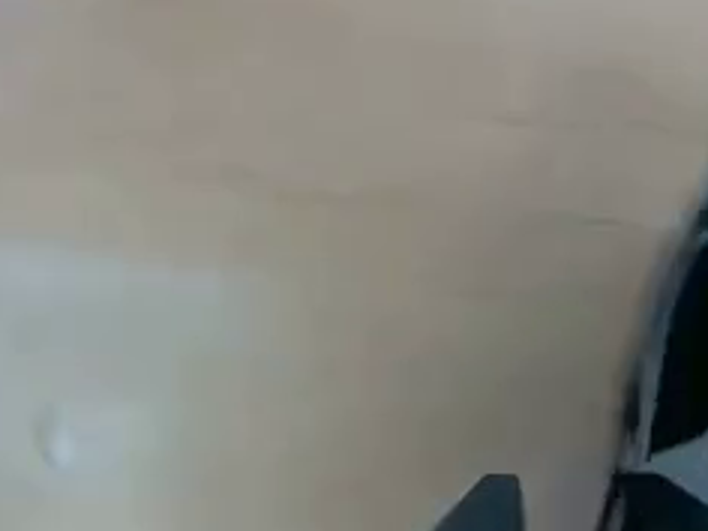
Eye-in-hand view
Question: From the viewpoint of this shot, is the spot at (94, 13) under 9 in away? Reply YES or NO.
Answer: YES

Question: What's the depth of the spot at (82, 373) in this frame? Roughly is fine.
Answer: 5 in.

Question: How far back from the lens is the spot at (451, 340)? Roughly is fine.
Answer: Its depth is about 5 in.

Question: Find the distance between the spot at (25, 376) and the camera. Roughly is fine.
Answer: It's roughly 5 in from the lens.

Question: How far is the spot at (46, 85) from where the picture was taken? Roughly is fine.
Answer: Somewhere near 4 in.

